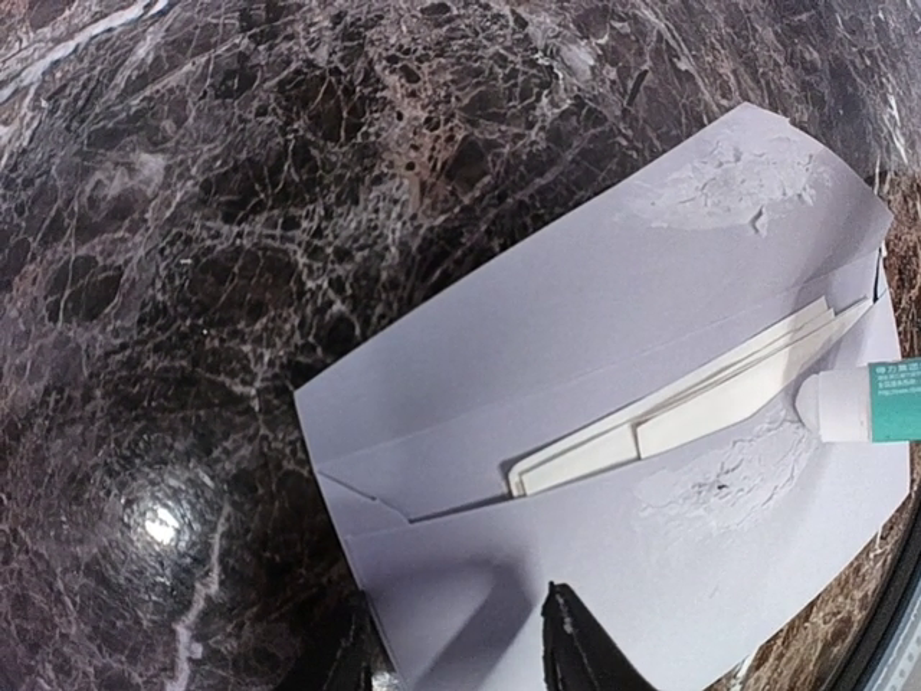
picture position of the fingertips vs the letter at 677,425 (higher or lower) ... lower
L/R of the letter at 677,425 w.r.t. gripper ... right
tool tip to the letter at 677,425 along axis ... 3 cm
